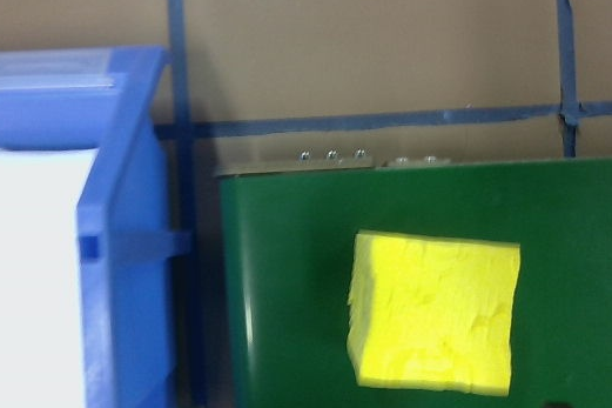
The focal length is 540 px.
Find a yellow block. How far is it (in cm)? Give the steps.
Pixel: (431, 299)
Edge pixels: (425, 388), (437, 238)
Size in pixels = √((437 - 425)² + (388 - 238)²) = 150 px
Actual size ≈ 6.2 cm
Distance = focal length · actual size / size in pixels = 540 · 6.2 / 150 = 22.3 cm
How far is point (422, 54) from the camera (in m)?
0.341
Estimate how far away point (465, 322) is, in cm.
22.6
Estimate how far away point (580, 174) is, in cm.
26.8
